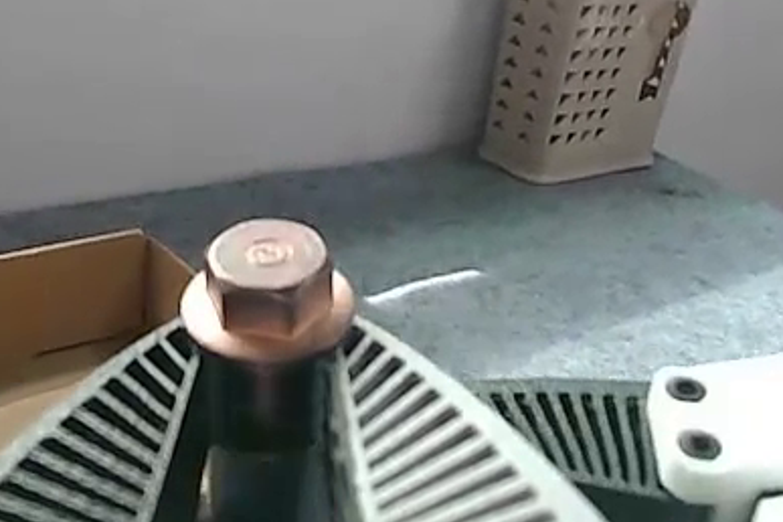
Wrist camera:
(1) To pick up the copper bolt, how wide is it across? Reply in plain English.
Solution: It measures about 2 centimetres.
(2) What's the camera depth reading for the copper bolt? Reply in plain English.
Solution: Maybe 12 centimetres.
